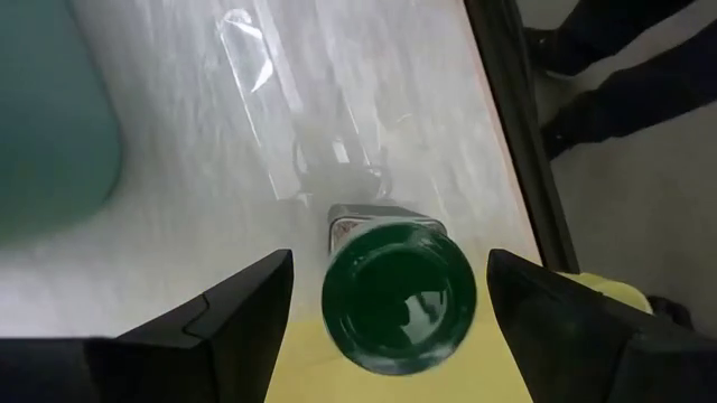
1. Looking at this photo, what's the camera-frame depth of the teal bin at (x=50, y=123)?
191 millimeters
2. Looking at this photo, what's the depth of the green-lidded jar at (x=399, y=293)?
100 millimeters
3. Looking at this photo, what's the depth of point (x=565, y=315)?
72 millimeters
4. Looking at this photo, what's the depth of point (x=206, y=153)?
204 millimeters
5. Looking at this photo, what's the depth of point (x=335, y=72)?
210 millimeters
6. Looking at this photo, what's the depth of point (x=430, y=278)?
100 millimeters
